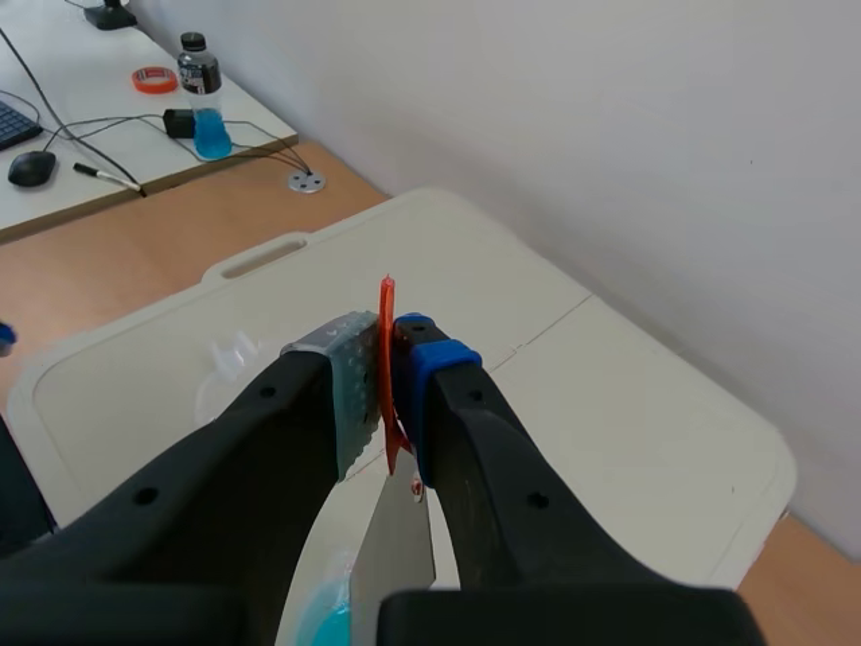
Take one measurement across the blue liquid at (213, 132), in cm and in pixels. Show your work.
Actual span ≈ 9.2 cm
Opposite edges: (213, 109), (213, 158)
Span in the image = 158 - 109 = 49 px
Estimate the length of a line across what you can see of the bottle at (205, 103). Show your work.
Actual span ≈ 22.5 cm
Opposite edges: (192, 33), (215, 157)
Span in the image = sqrt((215 - 192)^2 + (157 - 33)^2) = 126 px
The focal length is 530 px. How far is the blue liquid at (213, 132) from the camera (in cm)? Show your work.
Distance from the camera = focal length * actual span / span in the image = 530 * 9.2 / 49 = 99.5 cm
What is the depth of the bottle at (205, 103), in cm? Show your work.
Distance from the camera = focal length * actual span / span in the image = 530 * 22.5 / 126 = 94.6 cm
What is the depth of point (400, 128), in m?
0.934
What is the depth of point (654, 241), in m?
0.688
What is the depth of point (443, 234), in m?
0.665
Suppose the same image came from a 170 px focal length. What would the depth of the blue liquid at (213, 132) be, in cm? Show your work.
Distance from the camera = focal length * actual span / span in the image = 170 * 9.2 / 49 = 31.9 cm
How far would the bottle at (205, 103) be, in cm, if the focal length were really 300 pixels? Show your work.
Distance from the camera = focal length * actual span / span in the image = 300 * 22.5 / 126 = 53.6 cm
